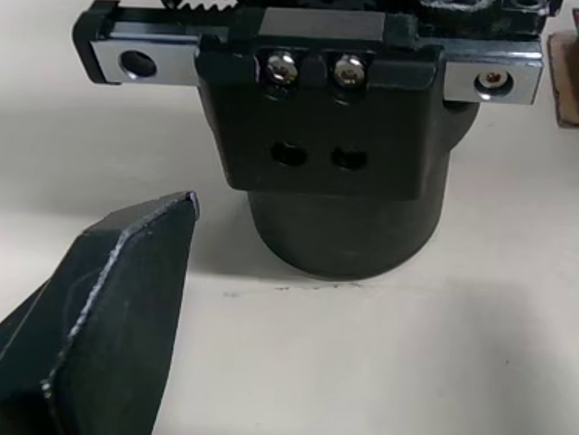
how far is the surface at (423, 344) from the surface at (87, 56) in real life
(in m) Number only. Answer: 0.083
how far is the surface at (82, 209) from the surface at (483, 10) in real life
(in m) Number only. Answer: 0.111
how far is the surface at (282, 363) from the surface at (421, 58) in real life
(in m) Number only. Answer: 0.072
Quick one: depth of the surface at (502, 177)? (in m) Number only. Answer: 0.148
From where this photo was taken, how far away is the surface at (483, 10)? (in m) Number only. Answer: 0.084
Looking at this photo, what's the depth of the surface at (423, 344)? (in m) Number only. Answer: 0.125
What's the z-distance of the surface at (87, 56) from the camera? (in m) Number only. Answer: 0.098
Where along the depth axis is the surface at (421, 58), counting from the camera? (in m) Number only. Answer: 0.080
